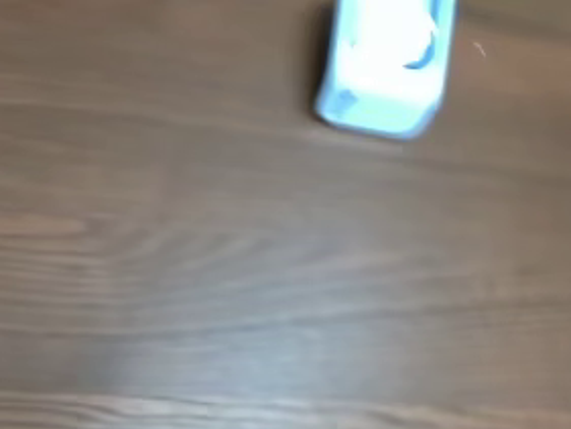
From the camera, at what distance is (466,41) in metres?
0.628

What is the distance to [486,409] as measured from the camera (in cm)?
50.4

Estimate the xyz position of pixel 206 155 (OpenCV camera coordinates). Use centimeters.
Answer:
(-6.0, -4.5, 52.6)

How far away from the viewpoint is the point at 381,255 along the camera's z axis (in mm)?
530

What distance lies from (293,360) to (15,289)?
198mm

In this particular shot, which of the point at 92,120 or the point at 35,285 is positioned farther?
the point at 92,120

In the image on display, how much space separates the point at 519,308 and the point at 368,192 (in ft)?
0.529

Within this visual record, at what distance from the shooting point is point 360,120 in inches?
21.36

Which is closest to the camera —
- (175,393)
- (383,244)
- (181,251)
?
(175,393)

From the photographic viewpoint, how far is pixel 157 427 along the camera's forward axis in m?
0.448

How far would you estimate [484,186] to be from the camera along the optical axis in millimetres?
576

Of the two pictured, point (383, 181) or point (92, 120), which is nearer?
point (92, 120)

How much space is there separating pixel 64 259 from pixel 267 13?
27.2 cm

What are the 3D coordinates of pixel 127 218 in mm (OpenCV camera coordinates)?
(-114, 4, 494)

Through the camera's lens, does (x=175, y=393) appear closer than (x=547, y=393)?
Yes

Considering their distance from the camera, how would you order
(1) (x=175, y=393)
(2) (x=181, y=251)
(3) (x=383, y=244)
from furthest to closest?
(3) (x=383, y=244) → (2) (x=181, y=251) → (1) (x=175, y=393)

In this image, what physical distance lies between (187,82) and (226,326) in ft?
0.656

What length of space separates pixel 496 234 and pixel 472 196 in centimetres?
4.0

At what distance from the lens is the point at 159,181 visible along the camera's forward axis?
1.673 ft

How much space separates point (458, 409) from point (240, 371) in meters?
0.173

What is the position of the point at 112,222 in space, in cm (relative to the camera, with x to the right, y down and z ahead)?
(-12.4, 0.7, 49.0)

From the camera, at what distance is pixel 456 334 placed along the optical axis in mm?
521

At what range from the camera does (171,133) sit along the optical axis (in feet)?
1.724
